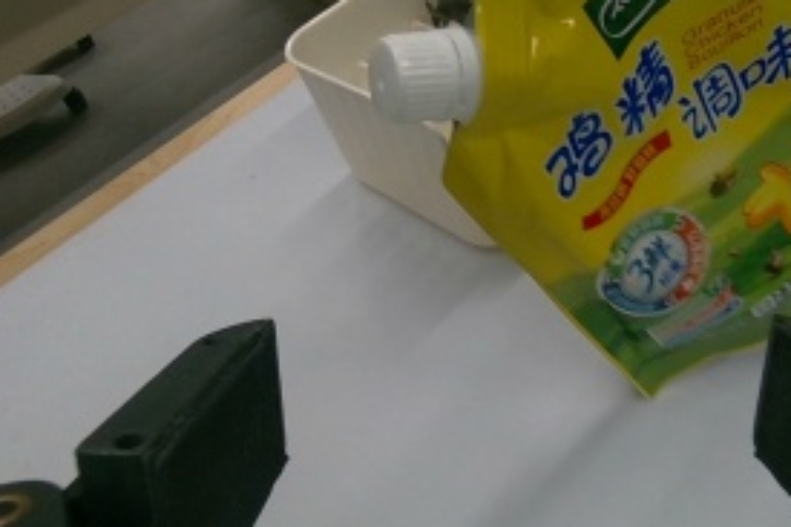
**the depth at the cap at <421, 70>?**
It's roughly 5 in from the lens.

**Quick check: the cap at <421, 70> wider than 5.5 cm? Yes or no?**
no

